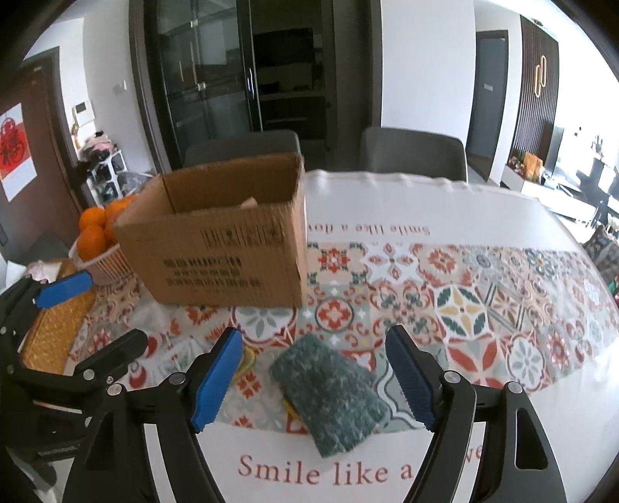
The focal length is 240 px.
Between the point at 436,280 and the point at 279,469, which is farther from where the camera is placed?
the point at 436,280

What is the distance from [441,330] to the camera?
267mm

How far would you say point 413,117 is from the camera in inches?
43.58

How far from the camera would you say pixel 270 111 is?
2.680 meters

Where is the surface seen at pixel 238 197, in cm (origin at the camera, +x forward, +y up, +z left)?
(34.2, 10.5, 11.4)

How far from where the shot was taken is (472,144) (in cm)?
237.9

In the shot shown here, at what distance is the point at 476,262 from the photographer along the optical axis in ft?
1.137

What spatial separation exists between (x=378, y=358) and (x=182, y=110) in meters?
1.785

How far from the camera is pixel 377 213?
0.455 metres

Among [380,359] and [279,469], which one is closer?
[279,469]

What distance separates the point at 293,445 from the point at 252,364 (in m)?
0.103

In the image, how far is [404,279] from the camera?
331mm

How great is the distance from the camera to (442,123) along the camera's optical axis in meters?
1.101

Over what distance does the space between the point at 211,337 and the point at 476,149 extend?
11.361ft

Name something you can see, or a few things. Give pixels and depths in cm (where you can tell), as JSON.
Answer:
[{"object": "dark green fuzzy cloth", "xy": [329, 391], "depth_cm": 19.6}, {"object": "woven mat", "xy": [54, 333]}]

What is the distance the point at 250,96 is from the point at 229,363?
1546 millimetres

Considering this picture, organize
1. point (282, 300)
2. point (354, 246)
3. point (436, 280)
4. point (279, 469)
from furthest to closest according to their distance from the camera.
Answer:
point (354, 246) → point (436, 280) → point (282, 300) → point (279, 469)

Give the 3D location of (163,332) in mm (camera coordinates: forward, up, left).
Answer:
(281, -94, 211)
